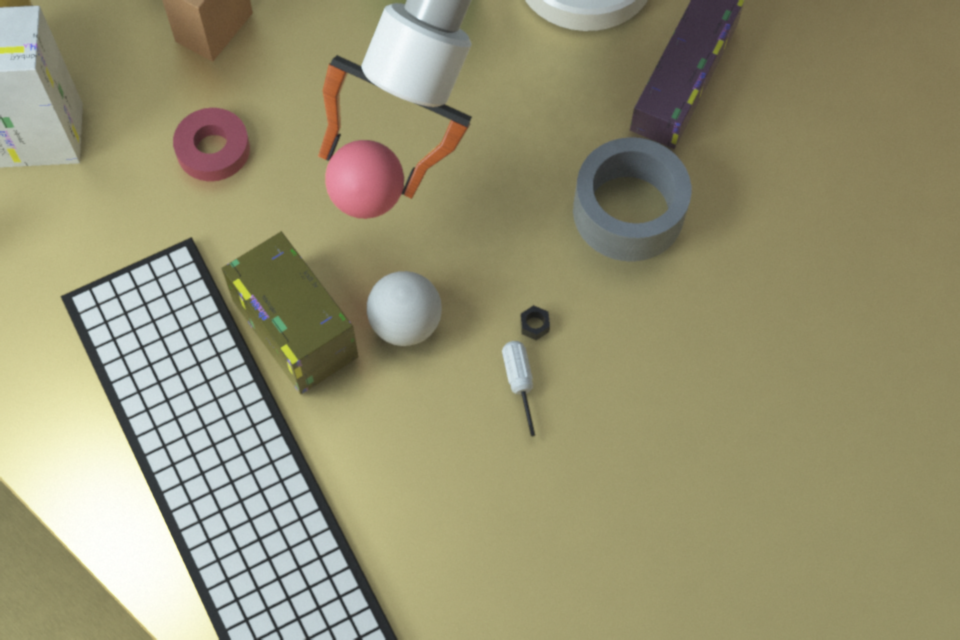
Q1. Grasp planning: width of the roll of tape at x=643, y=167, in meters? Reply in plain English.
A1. Side to side, the width of the roll of tape at x=643, y=167 is about 0.10 meters.

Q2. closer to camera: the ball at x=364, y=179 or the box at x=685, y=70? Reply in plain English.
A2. Between the ball at x=364, y=179 and the box at x=685, y=70, the one more in the foreground is the ball.

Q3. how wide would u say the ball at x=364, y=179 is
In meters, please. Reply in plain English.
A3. A grasp on the ball at x=364, y=179 requires a jaw opening of about 0.06 meters.

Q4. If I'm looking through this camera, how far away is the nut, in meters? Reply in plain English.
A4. The distance between the lens and the nut is 1.32 meters.

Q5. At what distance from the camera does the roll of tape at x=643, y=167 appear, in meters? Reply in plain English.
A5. The distance between the lens and the roll of tape at x=643, y=167 is 1.36 meters.

